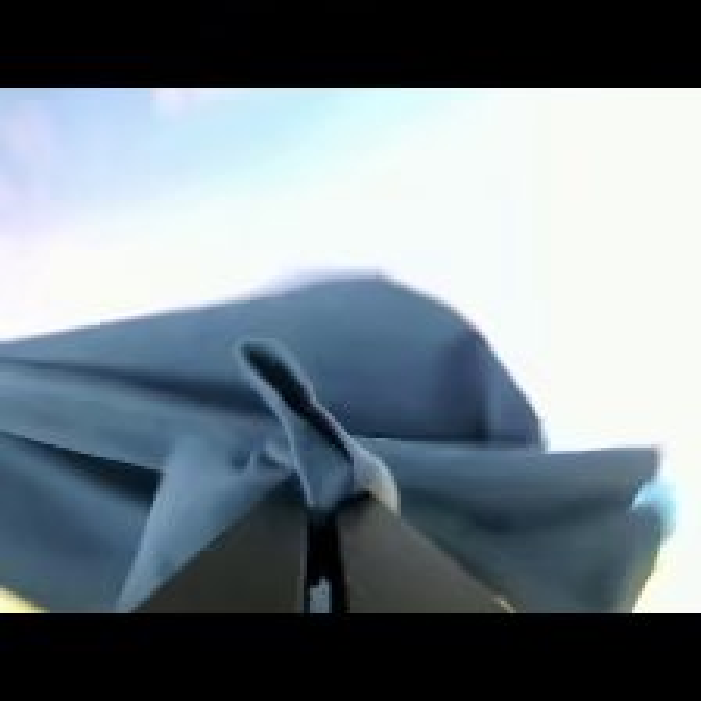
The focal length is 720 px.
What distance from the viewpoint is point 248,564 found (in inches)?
4.42

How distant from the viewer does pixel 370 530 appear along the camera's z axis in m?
0.127

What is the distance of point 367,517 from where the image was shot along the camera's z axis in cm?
13.2

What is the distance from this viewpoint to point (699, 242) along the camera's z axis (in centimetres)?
39.8

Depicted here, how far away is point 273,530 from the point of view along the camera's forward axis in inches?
4.97

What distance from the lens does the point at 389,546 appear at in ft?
0.394

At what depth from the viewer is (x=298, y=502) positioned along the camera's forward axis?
140 millimetres

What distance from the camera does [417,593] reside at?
10.4 centimetres

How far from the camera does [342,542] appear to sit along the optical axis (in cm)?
12.5
